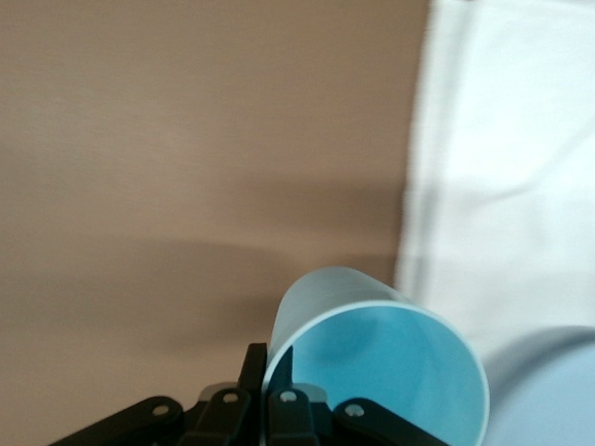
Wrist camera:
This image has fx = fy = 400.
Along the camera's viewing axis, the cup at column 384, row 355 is 20.3 cm out.
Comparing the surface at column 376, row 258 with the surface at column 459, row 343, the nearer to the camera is the surface at column 459, row 343.
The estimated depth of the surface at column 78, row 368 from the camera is 26.0 cm.
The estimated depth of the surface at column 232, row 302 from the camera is 26.2 cm.
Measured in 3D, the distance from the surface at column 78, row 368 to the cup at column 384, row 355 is 20.0 cm.
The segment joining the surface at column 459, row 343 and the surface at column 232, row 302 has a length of 15.5 cm.
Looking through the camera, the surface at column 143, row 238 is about 25.3 cm away.
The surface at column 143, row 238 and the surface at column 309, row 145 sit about 12.1 cm from each other.
